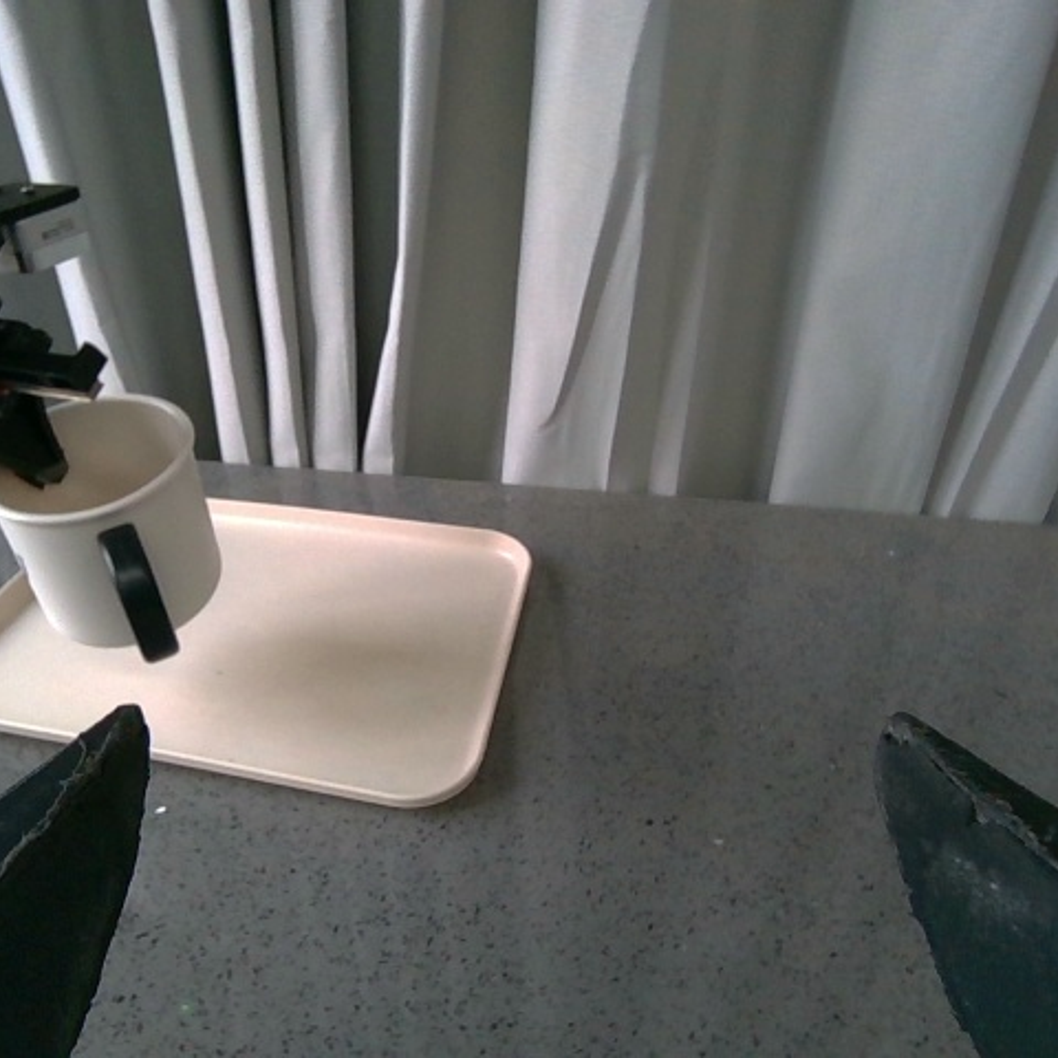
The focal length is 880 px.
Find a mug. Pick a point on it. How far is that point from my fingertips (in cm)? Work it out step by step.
Where the fingertips would meet: at (510, 736), depth ≈ 10.0 cm
Mug: at (115, 549), depth ≈ 36.3 cm
Forward = object depth - fingertip depth = 36.3 - 10.0 = 26.3 cm
Right of the fingertips ≈ -14.3 cm
Down from the fingertips ≈ -1.8 cm
Total distance = √(forward² + right² + down²) = √(26.3² + (-14.3)² + (-1.8)²) = 30.0 cm
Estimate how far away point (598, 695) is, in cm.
45.6
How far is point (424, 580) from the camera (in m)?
0.545
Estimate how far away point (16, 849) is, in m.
0.073
